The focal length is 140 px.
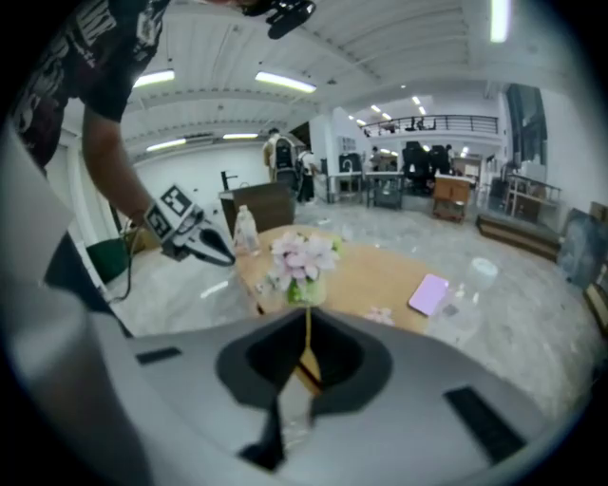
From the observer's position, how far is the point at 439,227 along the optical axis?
5.732ft

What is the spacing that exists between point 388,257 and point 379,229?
157.7cm

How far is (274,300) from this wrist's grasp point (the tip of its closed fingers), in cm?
34.5

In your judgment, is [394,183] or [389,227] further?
[394,183]

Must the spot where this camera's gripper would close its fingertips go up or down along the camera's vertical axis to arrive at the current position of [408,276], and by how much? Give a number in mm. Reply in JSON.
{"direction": "down", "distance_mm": 74}

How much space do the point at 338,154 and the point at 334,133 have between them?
1.958 feet

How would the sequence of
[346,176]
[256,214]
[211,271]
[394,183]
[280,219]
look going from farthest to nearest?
[346,176]
[394,183]
[211,271]
[280,219]
[256,214]

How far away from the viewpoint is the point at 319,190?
13.433ft

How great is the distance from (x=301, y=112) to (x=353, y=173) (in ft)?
8.760

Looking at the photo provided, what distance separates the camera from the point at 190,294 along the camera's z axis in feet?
3.595

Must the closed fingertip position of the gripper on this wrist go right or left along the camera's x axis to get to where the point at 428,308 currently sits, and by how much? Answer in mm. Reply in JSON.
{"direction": "right", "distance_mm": 320}

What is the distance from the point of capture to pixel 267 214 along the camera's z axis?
114.8 cm

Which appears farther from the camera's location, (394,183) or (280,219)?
(394,183)

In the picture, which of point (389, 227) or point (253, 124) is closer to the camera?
point (389, 227)

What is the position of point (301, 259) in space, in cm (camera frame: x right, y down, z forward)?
(-1.3, 4.3, 29.6)

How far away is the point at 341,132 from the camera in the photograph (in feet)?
13.703

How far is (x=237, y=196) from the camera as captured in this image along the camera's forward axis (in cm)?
94.4

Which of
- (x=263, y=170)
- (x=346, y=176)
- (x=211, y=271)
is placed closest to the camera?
(x=211, y=271)

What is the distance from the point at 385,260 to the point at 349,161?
362.7 centimetres

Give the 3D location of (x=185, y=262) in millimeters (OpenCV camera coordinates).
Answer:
(-1766, 338, 1681)

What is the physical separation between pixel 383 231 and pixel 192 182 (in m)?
6.395

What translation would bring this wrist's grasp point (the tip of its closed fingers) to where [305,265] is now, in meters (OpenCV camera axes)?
(0.002, 0.002, 0.189)

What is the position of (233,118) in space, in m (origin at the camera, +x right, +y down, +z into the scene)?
(-2.225, -3.620, 3.201)

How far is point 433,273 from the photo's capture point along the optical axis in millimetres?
395

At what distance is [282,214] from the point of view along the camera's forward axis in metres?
1.239

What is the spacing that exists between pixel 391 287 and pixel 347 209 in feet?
9.523

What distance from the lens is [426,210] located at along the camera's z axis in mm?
2408
